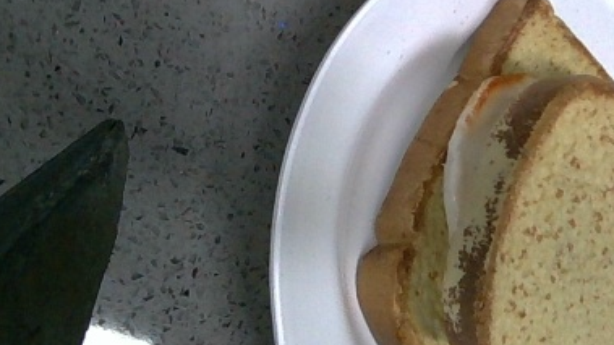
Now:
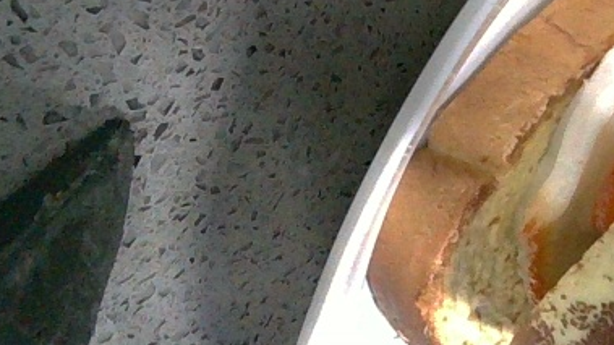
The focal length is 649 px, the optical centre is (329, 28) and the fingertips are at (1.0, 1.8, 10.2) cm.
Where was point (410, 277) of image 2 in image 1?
[388, 327]
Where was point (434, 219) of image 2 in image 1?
[384, 282]
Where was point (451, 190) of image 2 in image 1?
[387, 261]
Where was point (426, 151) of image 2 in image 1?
[376, 248]
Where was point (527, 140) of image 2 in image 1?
[423, 213]
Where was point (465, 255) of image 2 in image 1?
[421, 302]
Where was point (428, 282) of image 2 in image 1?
[398, 326]
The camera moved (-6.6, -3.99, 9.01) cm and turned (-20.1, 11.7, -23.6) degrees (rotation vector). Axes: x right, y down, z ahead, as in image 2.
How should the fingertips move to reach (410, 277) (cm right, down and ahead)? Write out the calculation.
Match in image 1: (388, 327)
Lens distortion: small
Corrected for the turn = (388, 327) rotated by (20.1, -11.7, 23.6) degrees = (187, 61)
Disparity in x = 187 - 410 = -223 px
Pixels from centre = 187 - 329 = -142 px
Depth = (focal length * move right - pixels from centre * move ahead) / disparity = (649 * (-6.6) - (-142) * 9.01) / (-223) = (-4283.4 - (-1279.42)) / (-223) = -3003.98 / (-223) = 13.5 cm
Right of the camera = (x - centre x) * depth / focal length = (410 - 329) * 13.5 / 649 = 1.7 cm
Down from the camera = (y - centre y) * depth / focal length = (277 - 28) * 13.5 / 649 = 5.2 cm
Offset = (right, down, depth) - fingertips = (1.7, 5.2, 13.5) - (1.0, 1.8, 10.2) = (0.7, 3.4, 3.3) cm
Between the fingers? no
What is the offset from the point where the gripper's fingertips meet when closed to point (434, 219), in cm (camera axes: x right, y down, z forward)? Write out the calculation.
Match in image 1: (384, 282)
Lens distortion: small
Corrected for the turn = (384, 282) rotated by (20.1, -11.7, 23.6) degrees = (198, 24)
Disparity in x = 198 - 434 = -236 px
Pixels from centre = 198 - 329 = -131 px
Depth = (focal length * move right - pixels from centre * move ahead) / disparity = (649 * (-6.6) - (-131) * 9.01) / (-236) = (-4283.4 - (-1180.31)) / (-236) = -3103.09 / (-236) = 13.1 cm
Right of the camera = (x - centre x) * depth / focal length = (434 - 329) * 13.1 / 649 = 2.1 cm
Down from the camera = (y - centre y) * depth / focal length = (219 - 28) * 13.1 / 649 = 3.9 cm
Offset = (right, down, depth) - fingertips = (2.1, 3.9, 13.1) - (1.0, 1.8, 10.2) = (1.1, 2.1, 2.9) cm
Between the fingers? no
